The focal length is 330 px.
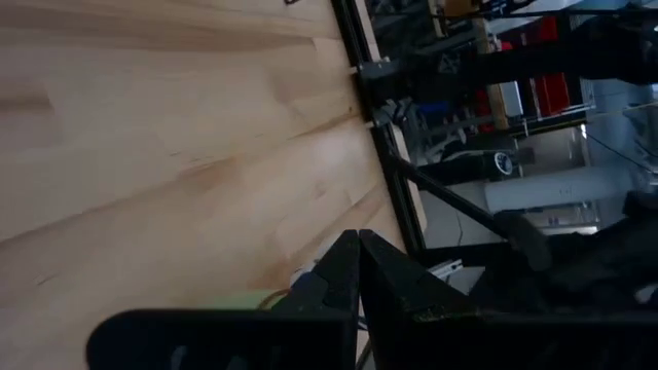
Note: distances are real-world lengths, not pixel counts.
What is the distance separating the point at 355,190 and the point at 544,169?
4.887 metres

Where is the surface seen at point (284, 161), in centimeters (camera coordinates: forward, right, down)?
(42.5, -6.0, -3.3)

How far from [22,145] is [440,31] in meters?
2.787

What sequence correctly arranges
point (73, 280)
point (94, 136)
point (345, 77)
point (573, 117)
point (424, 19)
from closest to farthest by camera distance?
1. point (73, 280)
2. point (94, 136)
3. point (345, 77)
4. point (424, 19)
5. point (573, 117)

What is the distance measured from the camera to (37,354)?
0.649 feet

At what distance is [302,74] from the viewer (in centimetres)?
49.8

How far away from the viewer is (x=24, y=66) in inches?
8.45

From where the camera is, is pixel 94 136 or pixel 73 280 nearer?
pixel 73 280

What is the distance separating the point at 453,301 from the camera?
0.200 feet

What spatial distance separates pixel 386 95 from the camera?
2.114ft

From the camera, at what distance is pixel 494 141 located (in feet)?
9.595

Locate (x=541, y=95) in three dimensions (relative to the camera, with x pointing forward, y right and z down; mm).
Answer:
(3622, 2310, -1023)

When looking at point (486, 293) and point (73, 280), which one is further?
point (486, 293)

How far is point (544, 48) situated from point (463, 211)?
301 mm

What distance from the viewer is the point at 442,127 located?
2.902 m

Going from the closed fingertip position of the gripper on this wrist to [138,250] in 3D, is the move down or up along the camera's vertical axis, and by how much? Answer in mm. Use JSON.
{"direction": "down", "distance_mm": 29}

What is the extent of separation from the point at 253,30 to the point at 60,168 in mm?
282

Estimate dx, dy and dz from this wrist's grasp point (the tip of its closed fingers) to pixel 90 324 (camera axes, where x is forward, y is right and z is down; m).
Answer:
(0.112, -0.172, 0.073)

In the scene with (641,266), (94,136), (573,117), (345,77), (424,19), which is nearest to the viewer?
(94,136)

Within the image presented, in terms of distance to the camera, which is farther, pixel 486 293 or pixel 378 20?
pixel 378 20

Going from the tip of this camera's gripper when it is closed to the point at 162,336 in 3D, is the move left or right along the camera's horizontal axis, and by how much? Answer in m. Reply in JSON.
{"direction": "left", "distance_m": 0.028}

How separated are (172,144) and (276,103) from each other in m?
0.168

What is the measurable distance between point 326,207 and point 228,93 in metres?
0.213

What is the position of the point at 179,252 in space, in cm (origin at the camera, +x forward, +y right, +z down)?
(28.5, -13.0, 5.5)

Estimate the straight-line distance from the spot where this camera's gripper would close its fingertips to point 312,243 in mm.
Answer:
345

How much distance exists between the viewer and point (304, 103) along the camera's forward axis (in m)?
0.491

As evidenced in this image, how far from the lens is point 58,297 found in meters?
0.210
